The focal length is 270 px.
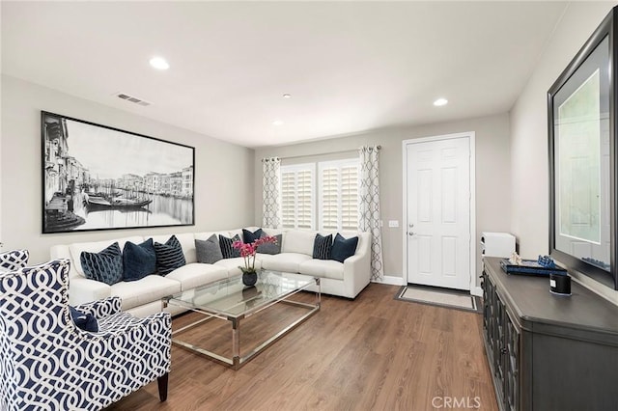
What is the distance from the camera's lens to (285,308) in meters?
3.60

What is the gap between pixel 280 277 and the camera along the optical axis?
3.57m

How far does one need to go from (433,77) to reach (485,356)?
8.93ft

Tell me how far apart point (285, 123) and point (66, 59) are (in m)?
2.57

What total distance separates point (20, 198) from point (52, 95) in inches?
46.9

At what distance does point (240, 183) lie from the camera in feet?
18.9

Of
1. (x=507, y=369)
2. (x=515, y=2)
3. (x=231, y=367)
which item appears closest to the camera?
(x=507, y=369)

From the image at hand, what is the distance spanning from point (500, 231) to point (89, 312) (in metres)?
4.81

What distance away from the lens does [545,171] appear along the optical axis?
225 centimetres

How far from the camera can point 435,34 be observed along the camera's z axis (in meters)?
2.09

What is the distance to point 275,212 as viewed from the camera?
5762mm

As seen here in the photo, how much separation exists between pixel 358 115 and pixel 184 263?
10.9 feet

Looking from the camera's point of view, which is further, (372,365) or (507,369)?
(372,365)

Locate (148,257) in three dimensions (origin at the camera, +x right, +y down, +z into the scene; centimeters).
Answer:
(-201, 65, 336)

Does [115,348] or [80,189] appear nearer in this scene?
[115,348]

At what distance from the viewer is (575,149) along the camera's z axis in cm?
158

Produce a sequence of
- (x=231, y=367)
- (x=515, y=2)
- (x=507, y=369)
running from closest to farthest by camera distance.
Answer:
(x=507, y=369) < (x=515, y=2) < (x=231, y=367)

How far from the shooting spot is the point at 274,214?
18.9ft

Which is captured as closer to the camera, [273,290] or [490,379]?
[490,379]

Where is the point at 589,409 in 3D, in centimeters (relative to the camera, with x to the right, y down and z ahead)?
(107, 78, 102)

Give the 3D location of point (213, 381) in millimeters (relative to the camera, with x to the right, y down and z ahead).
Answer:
(-737, 1366, 2080)

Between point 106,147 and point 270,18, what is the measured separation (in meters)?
2.92

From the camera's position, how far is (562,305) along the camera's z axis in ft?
4.03
